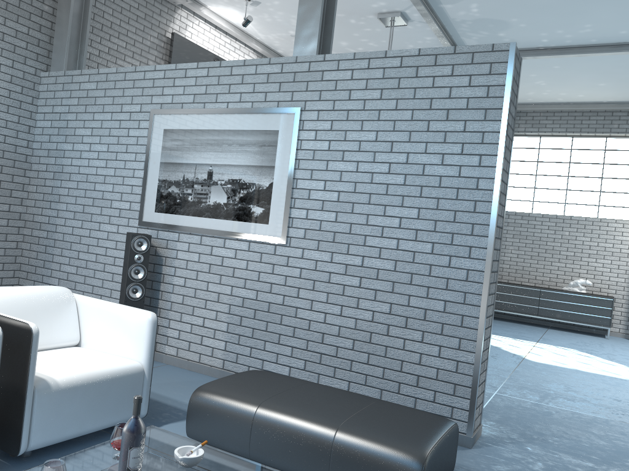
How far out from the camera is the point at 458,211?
343 centimetres

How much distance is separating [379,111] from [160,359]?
2.66 meters

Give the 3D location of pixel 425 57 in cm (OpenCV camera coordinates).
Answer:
(73, -117, 358)

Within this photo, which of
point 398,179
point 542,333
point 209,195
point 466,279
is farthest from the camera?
point 542,333

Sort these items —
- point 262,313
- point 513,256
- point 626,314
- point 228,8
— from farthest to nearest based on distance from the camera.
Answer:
point 513,256 → point 626,314 → point 228,8 → point 262,313

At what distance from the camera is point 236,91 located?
4289 millimetres

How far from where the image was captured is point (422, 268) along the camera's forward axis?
11.6 ft

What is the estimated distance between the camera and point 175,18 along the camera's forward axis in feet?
22.9

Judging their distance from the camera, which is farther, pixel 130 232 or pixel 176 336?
pixel 130 232

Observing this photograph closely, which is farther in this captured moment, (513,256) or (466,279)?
(513,256)

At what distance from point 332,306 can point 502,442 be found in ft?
4.60

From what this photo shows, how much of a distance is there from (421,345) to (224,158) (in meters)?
2.08

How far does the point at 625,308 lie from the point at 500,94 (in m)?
7.56

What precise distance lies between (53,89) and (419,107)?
373 cm

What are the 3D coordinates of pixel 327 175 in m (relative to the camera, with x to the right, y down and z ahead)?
(0.09, -0.43, 3.88)

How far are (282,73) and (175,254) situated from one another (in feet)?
5.57

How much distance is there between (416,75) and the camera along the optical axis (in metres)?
3.61

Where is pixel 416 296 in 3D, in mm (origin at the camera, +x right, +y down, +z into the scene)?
(663, 396, 3533)

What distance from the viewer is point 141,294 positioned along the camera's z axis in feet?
14.2

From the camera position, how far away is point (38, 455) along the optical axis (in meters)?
2.61

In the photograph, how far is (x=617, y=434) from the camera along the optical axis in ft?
12.9

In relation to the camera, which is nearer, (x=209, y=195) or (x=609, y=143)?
(x=209, y=195)

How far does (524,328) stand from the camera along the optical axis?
9.13 metres
